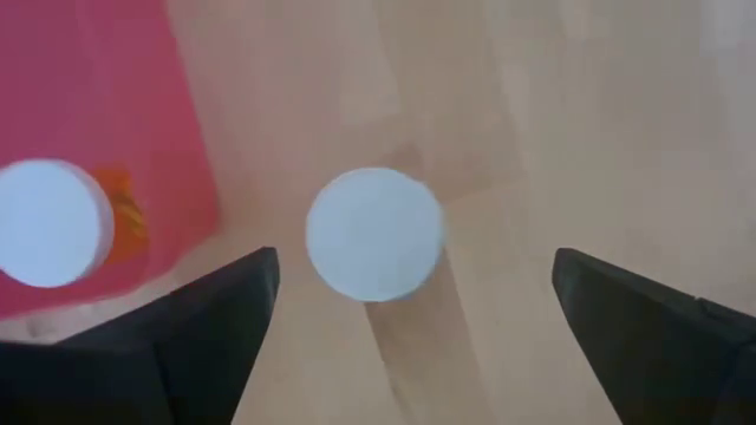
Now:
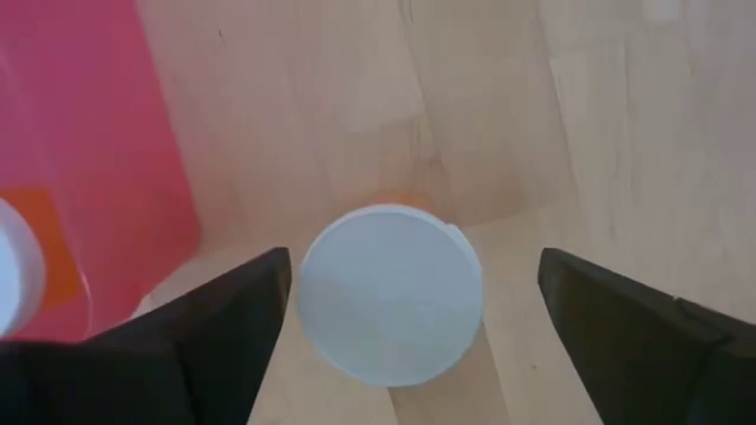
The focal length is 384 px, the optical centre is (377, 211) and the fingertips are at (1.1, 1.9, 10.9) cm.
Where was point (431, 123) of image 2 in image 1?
[407, 119]
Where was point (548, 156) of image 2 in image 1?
[499, 144]
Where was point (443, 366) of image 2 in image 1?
[412, 284]
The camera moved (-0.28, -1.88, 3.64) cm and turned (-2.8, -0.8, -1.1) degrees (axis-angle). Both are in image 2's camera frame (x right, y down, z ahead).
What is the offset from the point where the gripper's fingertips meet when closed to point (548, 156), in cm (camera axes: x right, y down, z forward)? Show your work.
Same point in image 1: (499, 144)
Lens distortion: small
Corrected for the turn = (499, 144) rotated by (2.8, 0.8, 1.1) degrees = (508, 127)
Parallax in x = 508 - 548 = -40 px
Pixels from centre = 508 - 377 = 131 px
Depth = (focal length * move right - pixels from centre * move ahead) / parallax = (384 * (-0.28) - 131 * 3.64) / (-40) = (-107.52 - 476.84) / (-40) = -584.36 / (-40) = 14.6 cm
Right of the camera = (x - centre x) * depth / focal length = (548 - 377) * 14.6 / 384 = 6.5 cm
Down from the camera = (y - centre y) * depth / focal length = (156 - 211) * 14.6 / 384 = -2.1 cm
Offset = (right, down, depth) - fingertips = (6.5, -2.1, 14.6) - (1.1, 1.9, 10.9) = (5.4, -4.0, 3.7) cm
Would closing now pinch that exact spot? no
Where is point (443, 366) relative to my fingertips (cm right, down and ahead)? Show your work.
Same point in image 1: (412, 284)
Lens distortion: small
Corrected for the turn = (412, 284) rotated by (2.8, 0.8, 1.1) degrees = (416, 266)
Parallax in y = 266 - 366 = -100 px
Pixels from centre = 266 - 211 = 55 px
Depth = (focal length * move down - pixels from centre * move ahead) / parallax = (384 * (-1.88) - 55 * 3.64) / (-100) = (-721.92 - 200.2) / (-100) = -922.12 / (-100) = 9.2 cm
Right of the camera = (x - centre x) * depth / focal length = (443 - 377) * 9.2 / 384 = 1.6 cm
Down from the camera = (y - centre y) * depth / focal length = (366 - 211) * 9.2 / 384 = 3.7 cm
Offset = (right, down, depth) - fingertips = (1.6, 3.7, 9.2) - (1.1, 1.9, 10.9) = (0.5, 1.8, -1.7) cm
Would closing now pinch that exact spot? maybe
